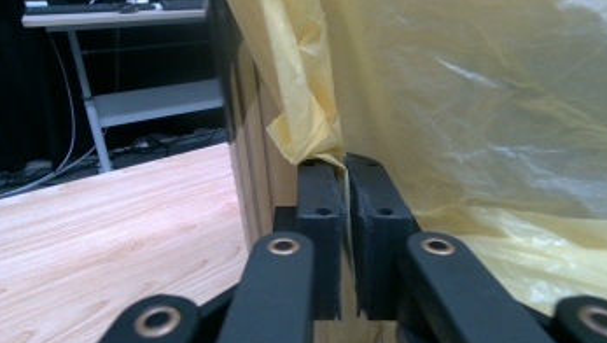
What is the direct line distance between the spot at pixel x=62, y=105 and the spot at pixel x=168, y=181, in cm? 155.9
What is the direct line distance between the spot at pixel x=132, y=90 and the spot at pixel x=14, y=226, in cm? 158.0
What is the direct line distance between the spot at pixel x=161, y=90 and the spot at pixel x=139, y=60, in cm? 17.1
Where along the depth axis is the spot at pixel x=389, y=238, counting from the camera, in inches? 3.1
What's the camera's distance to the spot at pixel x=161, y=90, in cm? 178.8
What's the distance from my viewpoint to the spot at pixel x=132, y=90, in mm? 1803
